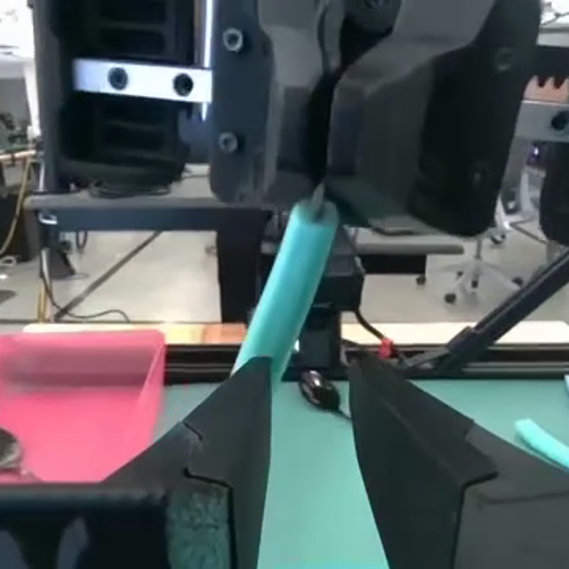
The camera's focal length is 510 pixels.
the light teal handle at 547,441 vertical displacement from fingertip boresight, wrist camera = 21.5 cm down.
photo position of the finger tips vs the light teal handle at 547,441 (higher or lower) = Higher.
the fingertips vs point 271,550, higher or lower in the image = Higher.
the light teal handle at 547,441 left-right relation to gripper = Right.
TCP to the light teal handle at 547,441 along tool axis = 26.9 cm.
